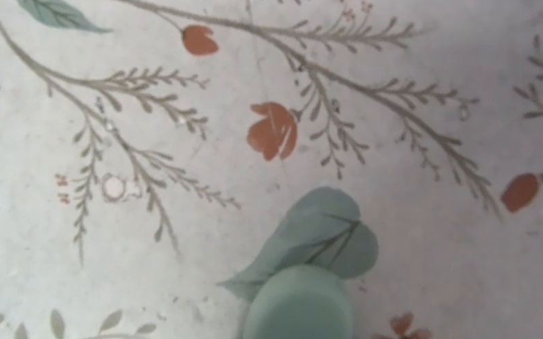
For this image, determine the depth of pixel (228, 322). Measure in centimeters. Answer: Roughly 10.6 cm from the viewpoint.
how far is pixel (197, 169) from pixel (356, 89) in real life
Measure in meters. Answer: The distance is about 0.038 m.
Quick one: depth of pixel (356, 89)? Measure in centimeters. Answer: 9.6 cm from the camera.
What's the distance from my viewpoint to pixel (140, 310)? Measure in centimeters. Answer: It's roughly 10.9 cm from the lens.
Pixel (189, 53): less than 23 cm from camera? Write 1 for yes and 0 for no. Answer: 1
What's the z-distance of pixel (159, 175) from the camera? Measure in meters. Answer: The depth is 0.105 m.
